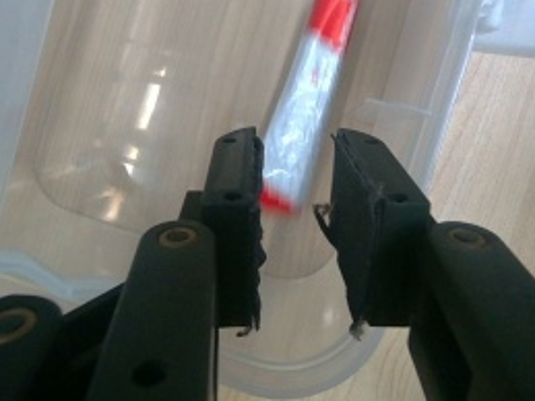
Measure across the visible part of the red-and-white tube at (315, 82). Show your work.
Real size ≈ 2.3 cm
Edges: (289, 75), (333, 87)
Size in the image = √((333 - 289)² + (87 - 75)²) = 46 px
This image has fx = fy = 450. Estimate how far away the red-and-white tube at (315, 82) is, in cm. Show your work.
Distance = focal length · real size / size in the image = 450 · 2.3 / 46 = 22.5 cm
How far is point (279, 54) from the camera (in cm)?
23.8
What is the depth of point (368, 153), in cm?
9.9
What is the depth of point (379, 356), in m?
0.237
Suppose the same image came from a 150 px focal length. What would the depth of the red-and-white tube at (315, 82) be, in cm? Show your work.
Distance = focal length · real size / size in the image = 150 · 2.3 / 46 = 7.5 cm
